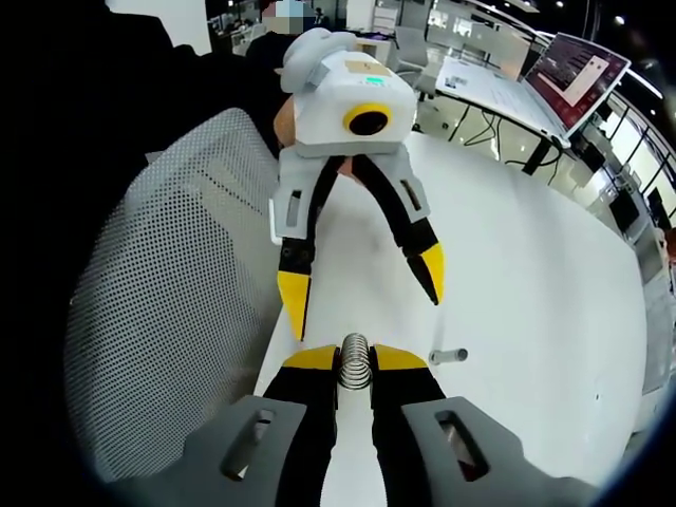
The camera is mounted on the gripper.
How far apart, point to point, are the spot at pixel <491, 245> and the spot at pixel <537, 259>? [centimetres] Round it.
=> 10 centimeters
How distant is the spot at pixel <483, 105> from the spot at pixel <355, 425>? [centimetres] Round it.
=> 46 centimeters
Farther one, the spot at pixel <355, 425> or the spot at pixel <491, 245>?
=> the spot at pixel <491, 245>
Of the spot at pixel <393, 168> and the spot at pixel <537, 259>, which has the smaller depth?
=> the spot at pixel <393, 168>
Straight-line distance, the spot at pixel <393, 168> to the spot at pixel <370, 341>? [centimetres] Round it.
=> 16 centimeters
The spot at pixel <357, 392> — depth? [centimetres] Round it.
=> 19 centimeters
